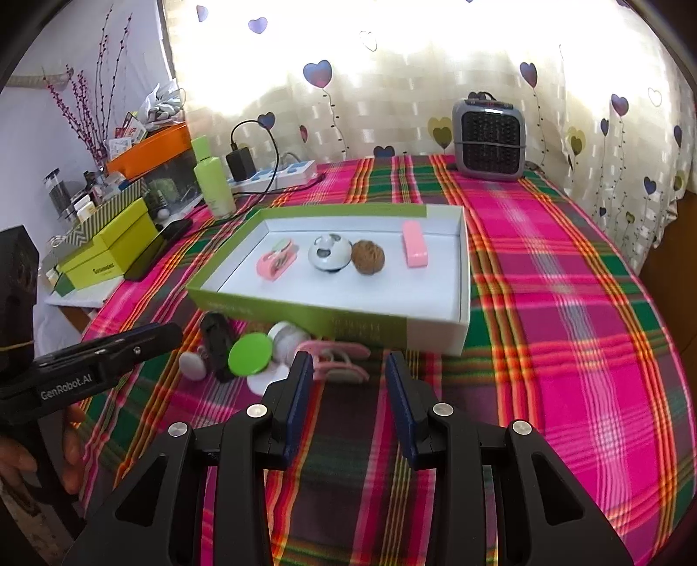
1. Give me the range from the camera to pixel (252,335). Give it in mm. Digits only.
173
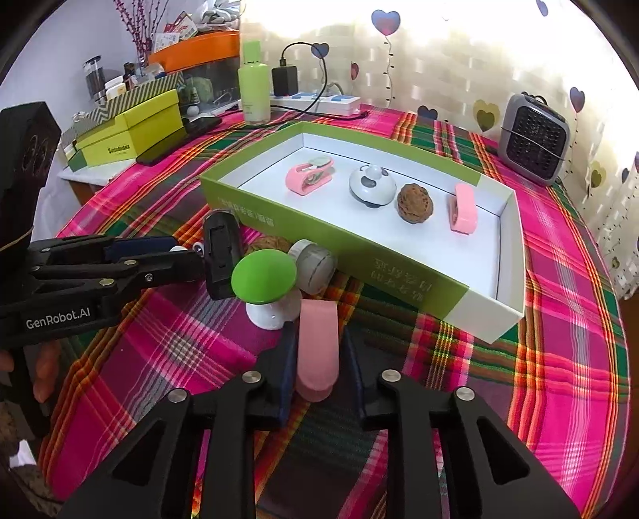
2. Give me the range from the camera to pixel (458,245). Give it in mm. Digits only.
168
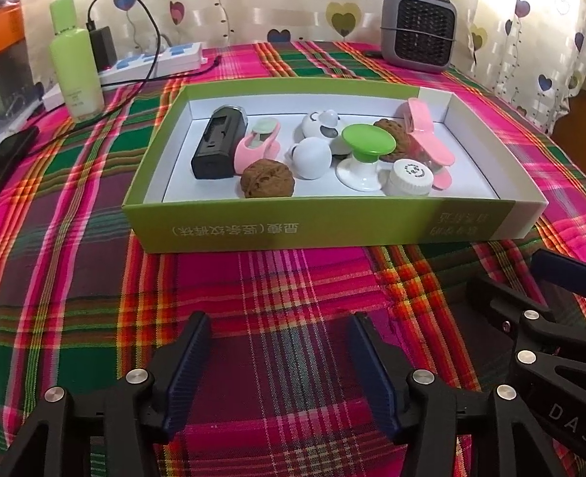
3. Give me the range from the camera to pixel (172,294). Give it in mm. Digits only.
132
